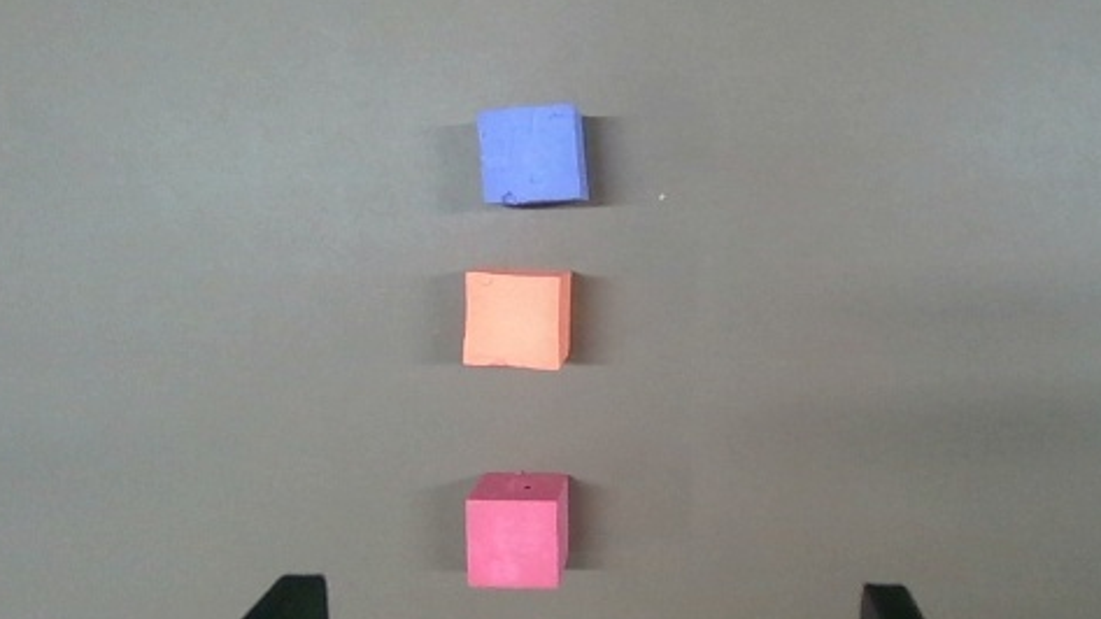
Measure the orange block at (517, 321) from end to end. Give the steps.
Physical span ≈ 6.7 cm
Opposite edges: (464, 321), (571, 321)
Span in the image = 571 - 464 = 107 px
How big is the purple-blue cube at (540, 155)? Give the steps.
Physical span ≈ 6.5 cm
Opposite edges: (480, 160), (585, 152)
Span in the image = √((585 - 480)² + (160 - 152)²) = 105 px
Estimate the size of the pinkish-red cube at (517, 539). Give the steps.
Physical span ≈ 7.7 cm
Opposite edges: (517, 473), (517, 587)
Span in the image = 587 - 473 = 114 px
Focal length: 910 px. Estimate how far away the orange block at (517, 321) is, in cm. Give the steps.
Distance from the camera = focal length × physical span / span in the image = 910 × 6.7 / 107 = 57.0 cm
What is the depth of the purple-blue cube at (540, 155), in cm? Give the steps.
Distance from the camera = focal length × physical span / span in the image = 910 × 6.5 / 105 = 56.3 cm
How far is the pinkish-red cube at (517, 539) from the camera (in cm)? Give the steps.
Distance from the camera = focal length × physical span / span in the image = 910 × 7.7 / 114 = 61.5 cm
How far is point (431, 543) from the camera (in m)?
0.65
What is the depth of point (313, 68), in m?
0.61
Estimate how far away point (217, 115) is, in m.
0.62
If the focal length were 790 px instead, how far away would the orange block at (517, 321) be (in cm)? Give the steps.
Distance from the camera = focal length × physical span / span in the image = 790 × 6.7 / 107 = 49.5 cm
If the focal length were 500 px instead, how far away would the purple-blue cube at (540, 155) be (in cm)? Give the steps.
Distance from the camera = focal length × physical span / span in the image = 500 × 6.5 / 105 = 31.0 cm
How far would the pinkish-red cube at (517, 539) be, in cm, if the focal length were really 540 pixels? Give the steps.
Distance from the camera = focal length × physical span / span in the image = 540 × 7.7 / 114 = 36.5 cm
